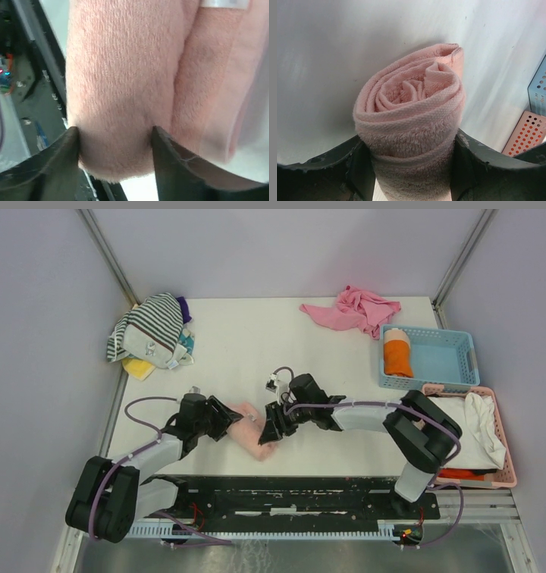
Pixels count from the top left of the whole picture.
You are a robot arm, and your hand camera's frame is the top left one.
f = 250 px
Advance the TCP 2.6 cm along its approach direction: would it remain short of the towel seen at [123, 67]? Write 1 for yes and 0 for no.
0

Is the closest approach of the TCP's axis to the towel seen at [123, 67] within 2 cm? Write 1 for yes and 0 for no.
0

